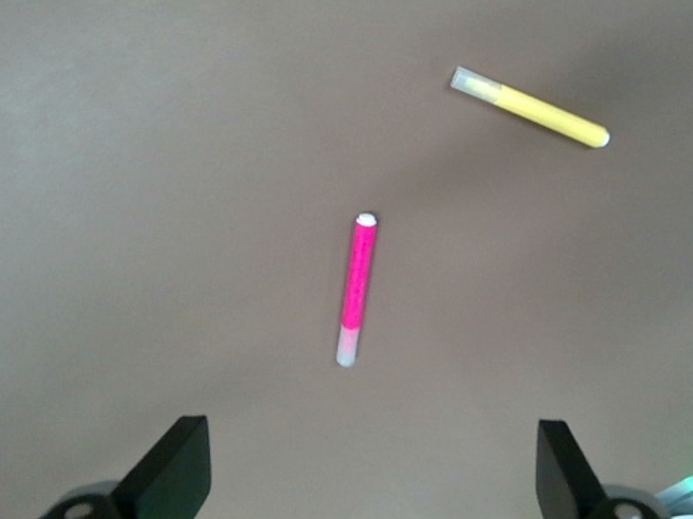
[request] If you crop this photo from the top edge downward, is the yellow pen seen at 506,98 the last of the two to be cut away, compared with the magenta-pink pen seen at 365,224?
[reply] No
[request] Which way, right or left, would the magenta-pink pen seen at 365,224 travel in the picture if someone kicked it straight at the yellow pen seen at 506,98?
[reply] Right
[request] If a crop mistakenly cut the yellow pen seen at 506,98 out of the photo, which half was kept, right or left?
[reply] Left
